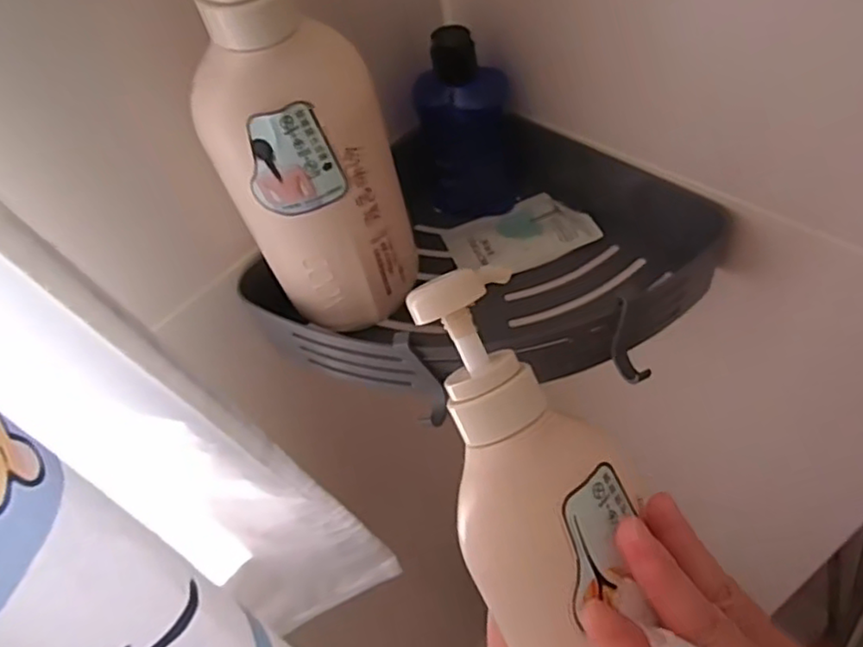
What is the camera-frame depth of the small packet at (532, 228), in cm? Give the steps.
Opposite edges: (455, 265), (588, 215)
Real size parallel to the image plane ≈ 10.1 cm
Apparent size = √((588 − 455)² + (265 − 215)²) = 142 px
Focal length ≈ 650 px
Depth = focal length × real size / apparent size = 650 × 10.1 / 142 = 46.2 cm
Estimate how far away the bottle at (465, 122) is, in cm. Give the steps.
Opposite edges: (447, 25), (486, 217)
Real size parallel to the image plane ≈ 13.3 cm
Apparent size = √((486 − 447)² + (217 − 25)²) = 196 px
Depth = focal length × real size / apparent size = 650 × 13.3 / 196 = 44.1 cm
